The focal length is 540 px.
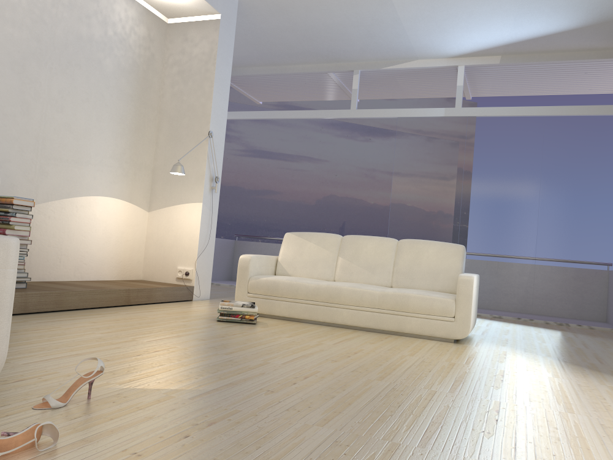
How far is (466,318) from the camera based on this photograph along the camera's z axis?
173 inches

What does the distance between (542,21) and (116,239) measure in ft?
17.9

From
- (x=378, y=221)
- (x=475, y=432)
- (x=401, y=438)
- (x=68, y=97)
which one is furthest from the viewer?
(x=378, y=221)

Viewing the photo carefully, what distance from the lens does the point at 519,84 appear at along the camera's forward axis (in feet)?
27.3

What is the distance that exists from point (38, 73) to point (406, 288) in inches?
151

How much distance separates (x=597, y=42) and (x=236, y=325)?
228 inches

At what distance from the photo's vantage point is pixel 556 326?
678cm

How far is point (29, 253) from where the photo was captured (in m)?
4.79

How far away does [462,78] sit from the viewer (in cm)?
765

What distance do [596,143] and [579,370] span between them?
14.3 ft

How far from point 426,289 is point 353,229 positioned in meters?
8.51

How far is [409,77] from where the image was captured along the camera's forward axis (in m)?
8.43

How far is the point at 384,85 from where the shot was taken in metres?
8.92

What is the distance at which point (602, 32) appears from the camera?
653cm

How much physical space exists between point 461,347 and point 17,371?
3114 millimetres

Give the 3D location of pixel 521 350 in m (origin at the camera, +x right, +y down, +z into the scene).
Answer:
(1.73, 0.96, 4.36)

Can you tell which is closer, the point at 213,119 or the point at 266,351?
the point at 266,351

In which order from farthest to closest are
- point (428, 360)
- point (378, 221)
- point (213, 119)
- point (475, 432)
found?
point (378, 221) > point (213, 119) > point (428, 360) > point (475, 432)

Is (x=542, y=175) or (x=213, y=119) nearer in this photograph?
(x=213, y=119)

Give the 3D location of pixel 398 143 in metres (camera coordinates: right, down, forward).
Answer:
(1.34, -1.26, 7.95)

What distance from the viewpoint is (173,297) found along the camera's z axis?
5632 mm

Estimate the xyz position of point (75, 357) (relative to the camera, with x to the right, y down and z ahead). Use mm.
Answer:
(-1151, 634, 2713)
